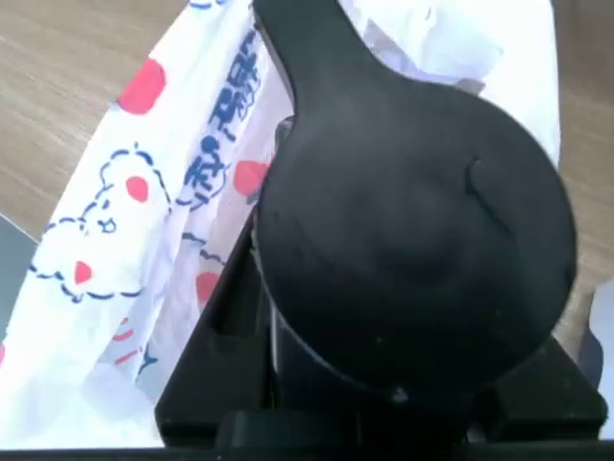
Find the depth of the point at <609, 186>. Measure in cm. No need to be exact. Estimated at 22 centimetres.
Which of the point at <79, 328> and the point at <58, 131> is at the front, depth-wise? The point at <79, 328> is closest.
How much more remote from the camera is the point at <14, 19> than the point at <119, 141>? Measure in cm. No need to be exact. by 25 centimetres
